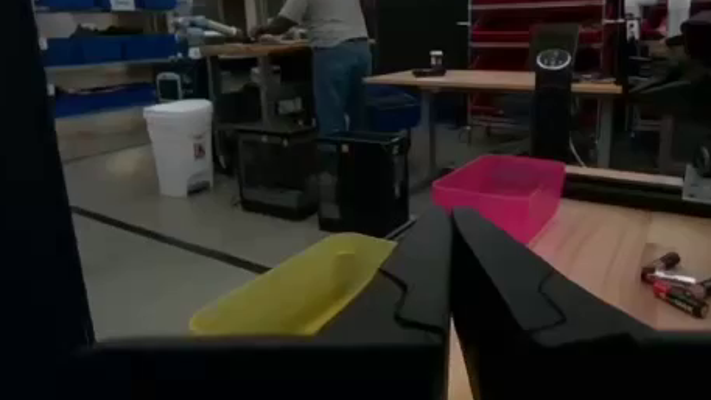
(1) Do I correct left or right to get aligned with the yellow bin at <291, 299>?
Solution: Left.
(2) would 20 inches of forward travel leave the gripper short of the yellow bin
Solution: No.
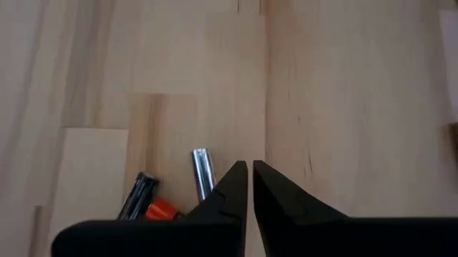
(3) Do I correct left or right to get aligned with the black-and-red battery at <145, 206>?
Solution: Left.
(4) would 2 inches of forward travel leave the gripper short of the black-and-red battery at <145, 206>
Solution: No.
